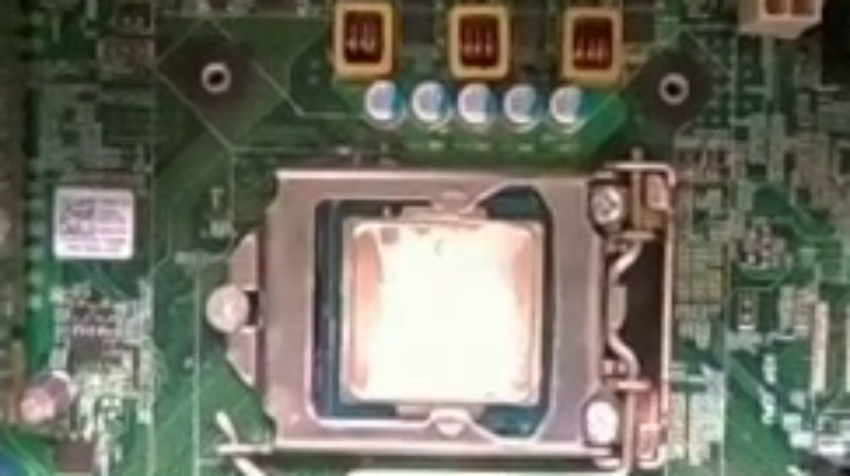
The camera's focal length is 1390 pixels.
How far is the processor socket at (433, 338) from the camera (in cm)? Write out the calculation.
Actual size ≈ 7.3 cm
Endpoints: (226, 343), (670, 333)
Size in the image = √((670 - 226)² + (343 - 333)²) = 444 px
Depth = focal length × actual size / size in the image = 1390 × 7.3 / 444 = 22.9 cm
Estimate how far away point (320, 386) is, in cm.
22.6
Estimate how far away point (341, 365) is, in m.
0.23
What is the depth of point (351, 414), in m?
0.23
